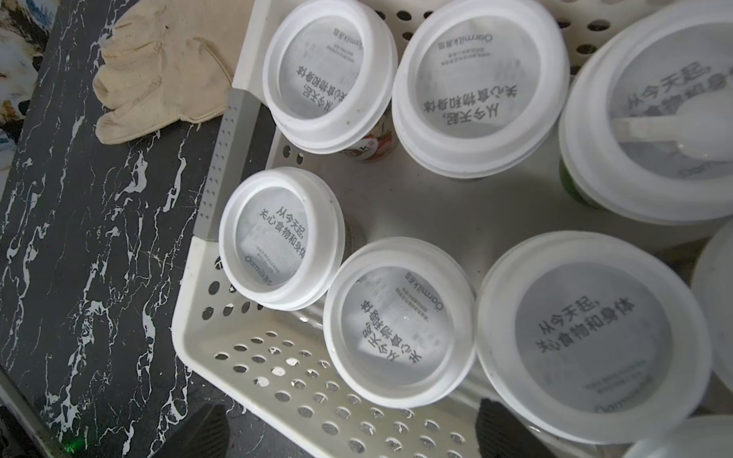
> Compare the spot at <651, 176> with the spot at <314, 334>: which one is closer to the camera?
the spot at <651, 176>
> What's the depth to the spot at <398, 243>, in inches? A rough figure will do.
about 6 inches
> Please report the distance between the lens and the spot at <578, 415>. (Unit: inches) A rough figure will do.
about 4 inches
